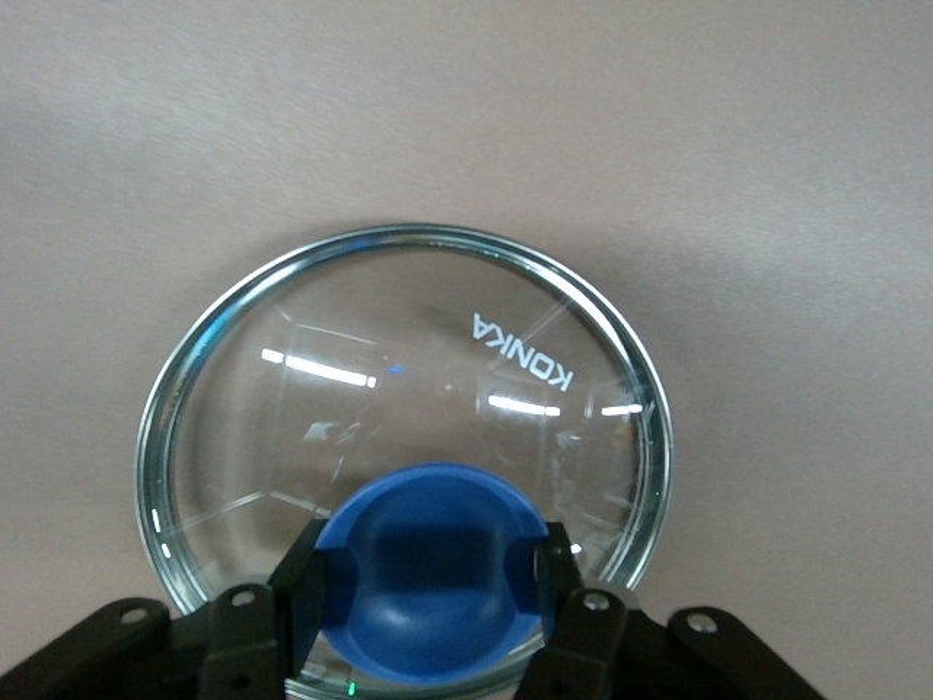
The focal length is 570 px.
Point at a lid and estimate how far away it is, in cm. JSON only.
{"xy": [381, 350], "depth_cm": 18.2}
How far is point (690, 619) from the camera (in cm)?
10.8
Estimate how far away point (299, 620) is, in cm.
12.7
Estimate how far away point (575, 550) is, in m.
0.201
